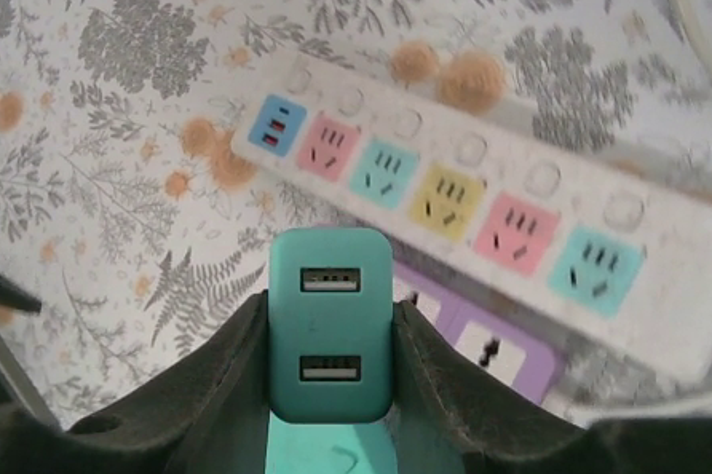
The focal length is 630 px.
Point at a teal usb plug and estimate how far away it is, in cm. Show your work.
Location: (331, 273)
Endpoints: (330, 229), (330, 422)
Span in pixels = 422 - 229 = 193 px
Physical span ~ 3.9 cm
Depth = focal length * physical span / span in pixels = 630 * 3.9 / 193 = 12.7 cm
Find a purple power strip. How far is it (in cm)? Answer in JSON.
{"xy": [522, 361], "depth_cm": 30.7}
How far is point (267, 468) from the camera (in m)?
0.099
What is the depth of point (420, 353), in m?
0.105
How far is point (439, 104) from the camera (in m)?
0.384
